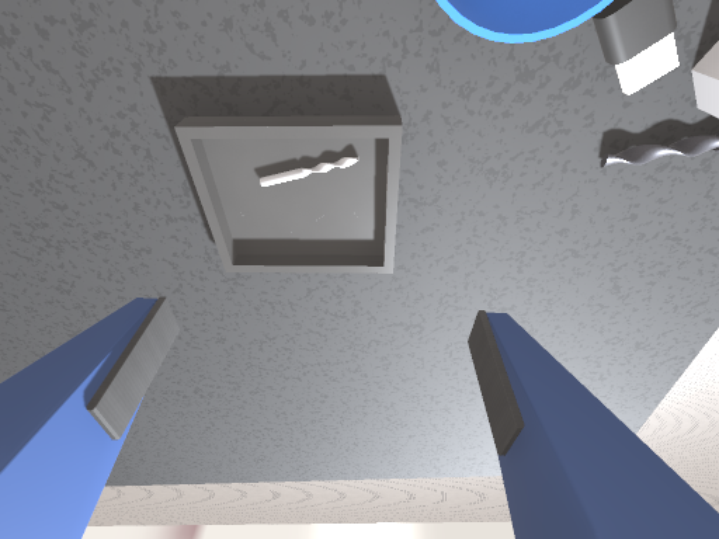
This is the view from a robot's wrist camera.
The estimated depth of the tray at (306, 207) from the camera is 227 millimetres.
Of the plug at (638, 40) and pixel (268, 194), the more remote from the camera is pixel (268, 194).
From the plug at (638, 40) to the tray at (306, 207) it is 180 millimetres.
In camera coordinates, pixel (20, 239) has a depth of 255 millimetres.
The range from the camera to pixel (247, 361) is 349 millimetres.
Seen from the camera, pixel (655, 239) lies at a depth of 240 millimetres.
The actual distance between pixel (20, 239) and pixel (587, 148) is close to 377 millimetres.
